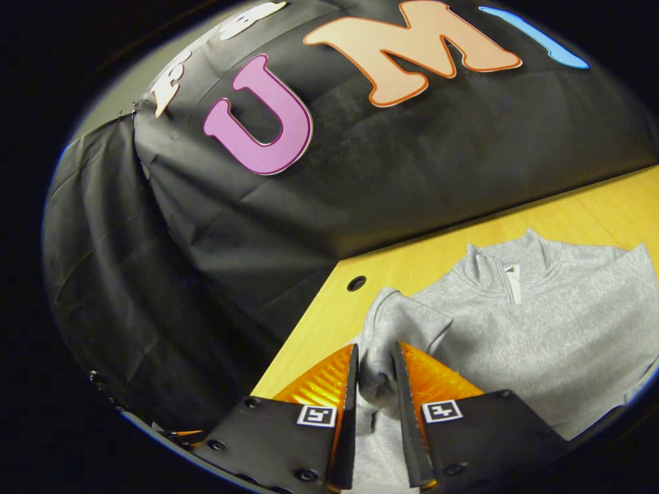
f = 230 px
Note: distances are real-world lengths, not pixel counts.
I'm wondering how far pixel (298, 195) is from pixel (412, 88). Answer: 14.1 inches.
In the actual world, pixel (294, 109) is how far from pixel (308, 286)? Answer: 20.1 inches.
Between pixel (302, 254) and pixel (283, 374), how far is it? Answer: 13.5 inches.
